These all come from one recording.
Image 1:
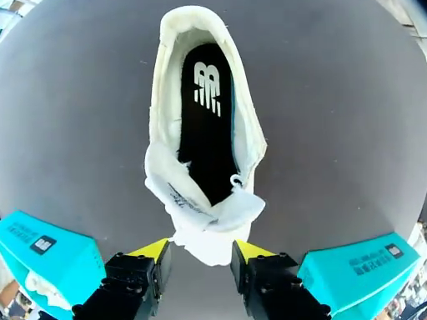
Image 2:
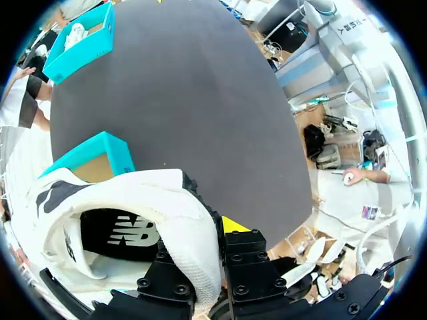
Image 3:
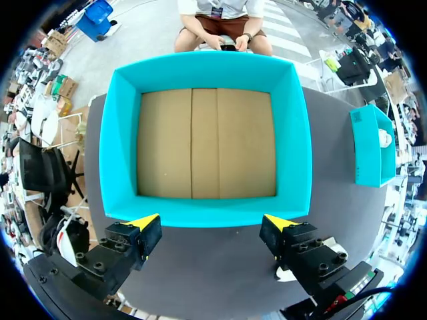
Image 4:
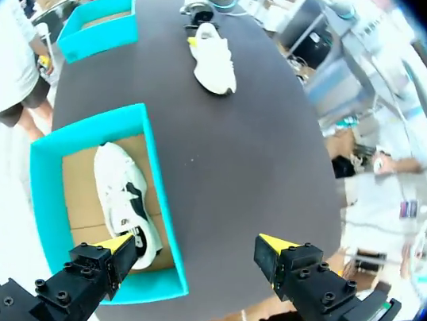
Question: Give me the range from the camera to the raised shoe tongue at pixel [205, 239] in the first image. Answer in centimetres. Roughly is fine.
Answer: 18

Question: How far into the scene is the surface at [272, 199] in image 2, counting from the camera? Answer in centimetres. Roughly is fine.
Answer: 49

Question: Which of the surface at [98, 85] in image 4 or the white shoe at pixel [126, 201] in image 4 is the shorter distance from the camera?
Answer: white shoe at pixel [126, 201] in image 4

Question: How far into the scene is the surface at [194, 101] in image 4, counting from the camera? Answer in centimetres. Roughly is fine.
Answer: 48

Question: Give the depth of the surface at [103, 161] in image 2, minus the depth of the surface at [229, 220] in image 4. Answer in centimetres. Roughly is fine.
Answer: -10

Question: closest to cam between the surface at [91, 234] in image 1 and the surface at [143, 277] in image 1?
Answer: surface at [143, 277] in image 1

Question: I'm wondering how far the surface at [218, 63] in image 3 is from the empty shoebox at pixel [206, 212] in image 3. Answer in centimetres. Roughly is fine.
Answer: 29

